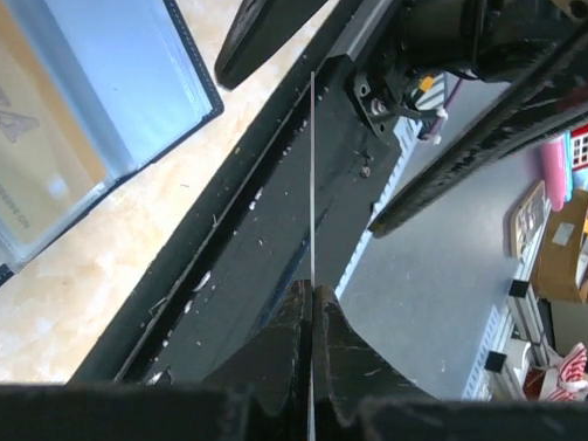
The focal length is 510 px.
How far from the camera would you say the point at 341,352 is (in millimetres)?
91

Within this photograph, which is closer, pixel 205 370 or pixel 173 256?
pixel 173 256

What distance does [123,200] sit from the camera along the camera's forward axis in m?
0.26

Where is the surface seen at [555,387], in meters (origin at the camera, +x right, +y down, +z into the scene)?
(0.457, 0.292, 0.855)

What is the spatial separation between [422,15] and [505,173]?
0.35 metres

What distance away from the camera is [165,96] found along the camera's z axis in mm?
258

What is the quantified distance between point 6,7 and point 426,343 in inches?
18.94

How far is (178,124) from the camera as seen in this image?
10.44 inches

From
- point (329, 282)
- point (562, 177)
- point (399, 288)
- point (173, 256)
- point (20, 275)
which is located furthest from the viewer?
point (562, 177)

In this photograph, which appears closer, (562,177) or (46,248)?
(46,248)

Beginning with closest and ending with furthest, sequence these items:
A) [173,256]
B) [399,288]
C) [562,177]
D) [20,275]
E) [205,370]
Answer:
[20,275], [173,256], [205,370], [399,288], [562,177]

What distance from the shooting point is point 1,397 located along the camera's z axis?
3.3cm

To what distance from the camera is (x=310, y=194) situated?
36.7 centimetres

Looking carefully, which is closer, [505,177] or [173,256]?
[173,256]

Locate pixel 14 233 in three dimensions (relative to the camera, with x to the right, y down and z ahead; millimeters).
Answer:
(-110, 5, 202)

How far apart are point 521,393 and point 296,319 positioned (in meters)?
0.81

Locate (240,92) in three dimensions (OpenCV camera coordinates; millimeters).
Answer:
(-32, -78, 311)

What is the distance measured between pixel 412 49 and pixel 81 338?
1.096 feet

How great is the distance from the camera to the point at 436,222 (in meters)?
0.54

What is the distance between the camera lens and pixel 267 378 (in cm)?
7.9

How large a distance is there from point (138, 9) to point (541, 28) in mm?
259

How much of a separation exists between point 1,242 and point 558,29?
0.34 meters

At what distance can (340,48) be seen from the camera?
38.3cm
